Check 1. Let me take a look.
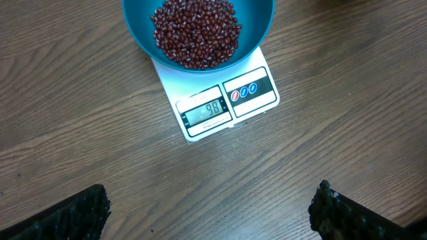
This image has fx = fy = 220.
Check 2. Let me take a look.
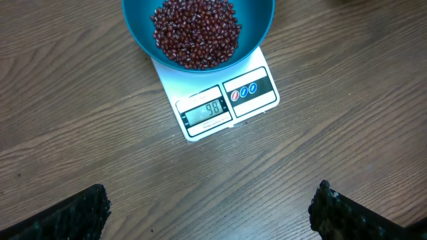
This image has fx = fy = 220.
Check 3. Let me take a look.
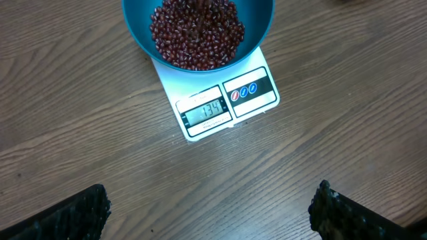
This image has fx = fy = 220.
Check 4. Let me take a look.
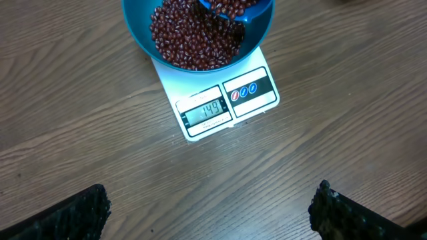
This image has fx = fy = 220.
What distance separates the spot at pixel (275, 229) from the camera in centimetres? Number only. 32.9
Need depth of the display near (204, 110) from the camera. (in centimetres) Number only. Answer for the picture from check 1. 31.4
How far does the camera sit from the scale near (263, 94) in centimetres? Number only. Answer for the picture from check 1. 32.2
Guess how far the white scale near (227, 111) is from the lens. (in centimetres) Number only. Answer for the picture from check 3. 31.8
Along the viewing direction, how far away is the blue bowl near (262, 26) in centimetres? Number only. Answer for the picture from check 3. 26.1
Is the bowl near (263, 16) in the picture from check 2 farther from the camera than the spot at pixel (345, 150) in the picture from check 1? no
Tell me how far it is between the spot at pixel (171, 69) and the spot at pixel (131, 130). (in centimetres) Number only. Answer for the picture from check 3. 10.9
